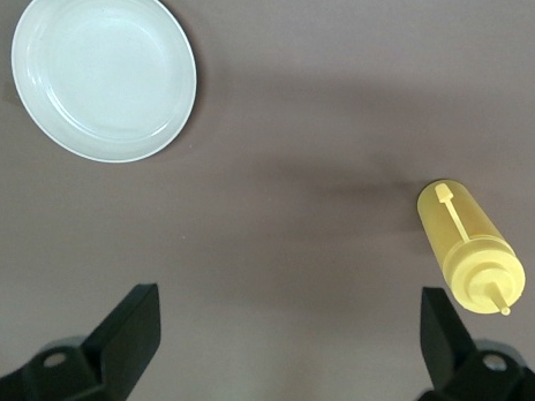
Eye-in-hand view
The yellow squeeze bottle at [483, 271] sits 250 mm from the gripper's fingertips.
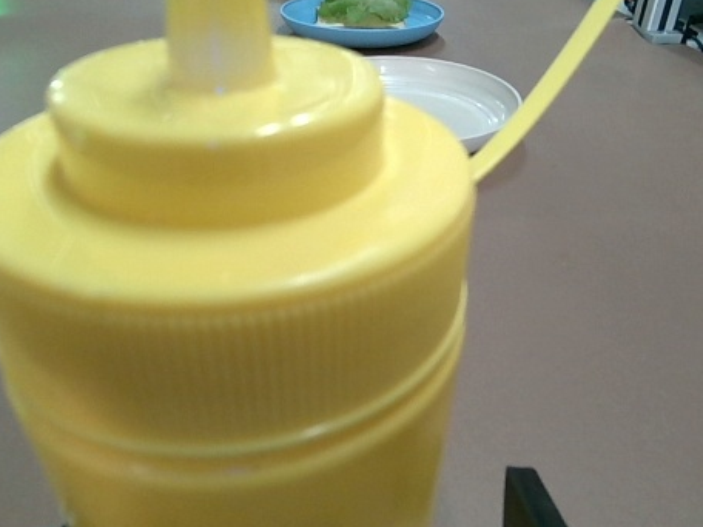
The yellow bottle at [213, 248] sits 118 mm from the gripper's fingertips.
